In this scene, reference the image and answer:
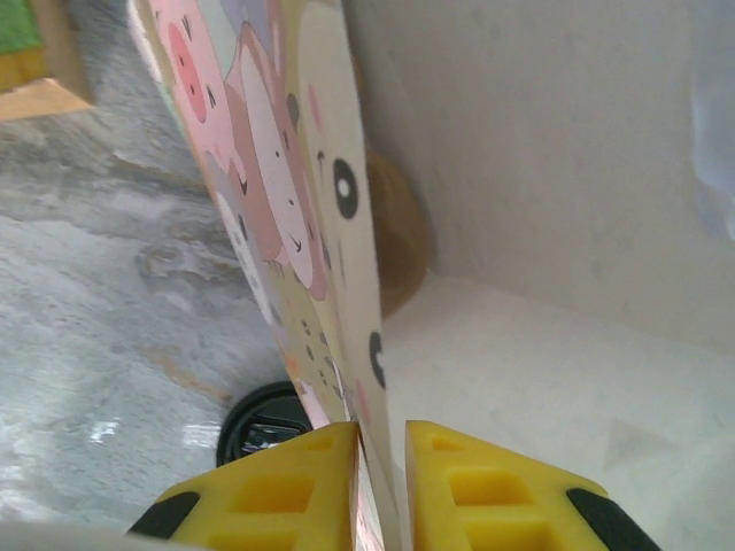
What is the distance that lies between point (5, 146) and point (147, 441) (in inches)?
7.94

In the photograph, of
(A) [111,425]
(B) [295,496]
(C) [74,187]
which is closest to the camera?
(B) [295,496]

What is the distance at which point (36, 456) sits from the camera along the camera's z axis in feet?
0.936

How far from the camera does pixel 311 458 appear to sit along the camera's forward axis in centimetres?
7.4

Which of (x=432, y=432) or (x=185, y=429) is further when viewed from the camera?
(x=185, y=429)

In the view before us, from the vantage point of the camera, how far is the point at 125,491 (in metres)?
0.303

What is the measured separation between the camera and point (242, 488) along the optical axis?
0.066 m

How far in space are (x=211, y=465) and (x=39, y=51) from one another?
0.266m

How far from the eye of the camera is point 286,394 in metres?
0.299

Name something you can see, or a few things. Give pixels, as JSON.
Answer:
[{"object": "cartoon-pig paper bag", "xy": [287, 172]}]

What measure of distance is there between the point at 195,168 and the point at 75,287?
105 mm

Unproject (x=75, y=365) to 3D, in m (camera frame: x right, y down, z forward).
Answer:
(-0.190, 0.057, 0.284)

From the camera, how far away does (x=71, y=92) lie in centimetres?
23.5

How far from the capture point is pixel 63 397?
0.935 feet

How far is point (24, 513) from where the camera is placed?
288 mm

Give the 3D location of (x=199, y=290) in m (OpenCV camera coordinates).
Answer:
(-0.115, 0.010, 0.298)

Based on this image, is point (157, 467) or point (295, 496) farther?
point (157, 467)

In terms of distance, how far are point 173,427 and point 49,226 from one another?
0.494 ft
